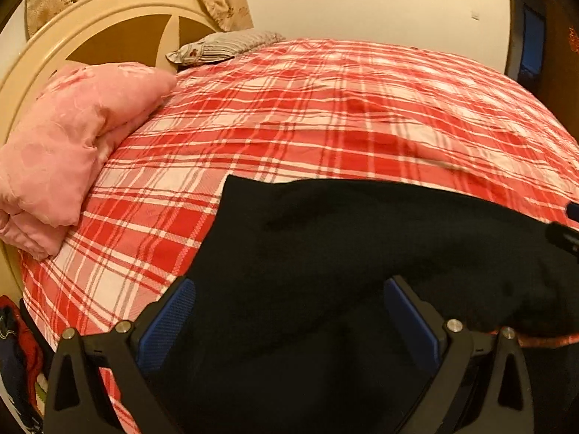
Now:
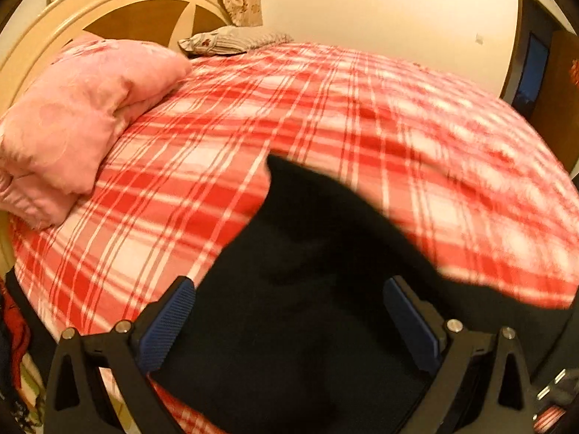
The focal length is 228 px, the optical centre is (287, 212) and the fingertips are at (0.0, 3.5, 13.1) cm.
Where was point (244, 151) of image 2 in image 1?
[213, 167]
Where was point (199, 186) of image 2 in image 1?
[167, 211]
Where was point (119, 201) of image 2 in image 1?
[100, 231]
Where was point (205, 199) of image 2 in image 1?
[172, 225]
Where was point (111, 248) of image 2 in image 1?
[94, 277]
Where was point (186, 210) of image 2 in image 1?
[154, 237]
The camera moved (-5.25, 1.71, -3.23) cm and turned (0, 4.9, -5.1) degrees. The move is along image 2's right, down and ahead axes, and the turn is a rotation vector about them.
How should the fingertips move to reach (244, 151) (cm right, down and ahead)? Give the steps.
Match in image 1: (213, 167)
Lens distortion: small
With the camera's turn undone = (213, 167) rotated by (0, -4.9, 5.1) degrees = (195, 158)
Disparity in x = 195 - 244 = -49 px
Pixels from centre = 195 - 287 = -92 px
Depth = (focal length * move right - pixels from centre * move ahead) / disparity = (228 * (-5.25) - (-92) * (-3.23)) / (-49) = (-1197 - 297.16) / (-49) = -1494.16 / (-49) = 30.5 cm
Right of the camera ≈ -6.0 cm
Down from the camera ≈ -8.6 cm
From the fingertips = (right, down, depth) - fingertips = (-6.0, -8.6, 30.5) - (0.0, 3.5, 13.1) = (-6.0, -12.1, 17.4) cm
Is that point where the fingertips would close? no
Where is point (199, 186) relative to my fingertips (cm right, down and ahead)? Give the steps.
Match in image 1: (167, 211)
Lens distortion: too large to triangulate
Estimated depth ≈ 25.9 cm
Right of the camera ≈ -10.6 cm
Down from the camera ≈ -3.2 cm
From the fingertips = (right, down, depth) - fingertips = (-10.6, -3.2, 25.9) - (0.0, 3.5, 13.1) = (-10.6, -6.7, 12.8) cm
Is that point where the fingertips would close? no
